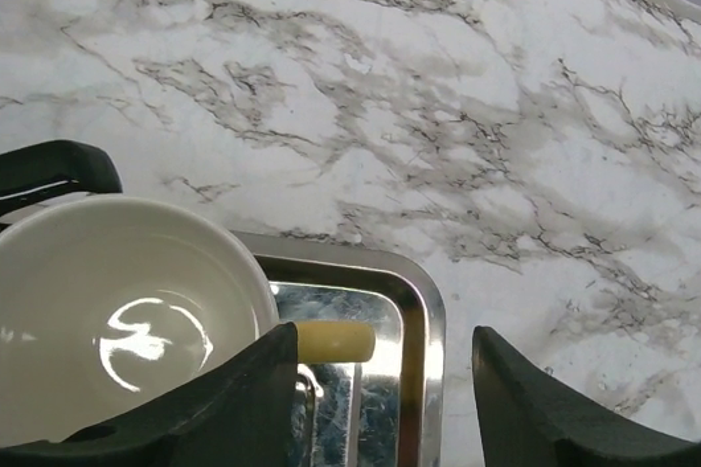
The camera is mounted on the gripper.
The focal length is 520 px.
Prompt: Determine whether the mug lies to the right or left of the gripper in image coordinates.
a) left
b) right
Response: a)

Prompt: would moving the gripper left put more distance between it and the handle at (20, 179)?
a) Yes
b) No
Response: b)

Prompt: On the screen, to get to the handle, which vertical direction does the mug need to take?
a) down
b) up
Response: b)

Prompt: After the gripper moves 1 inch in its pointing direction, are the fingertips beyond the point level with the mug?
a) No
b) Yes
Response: b)

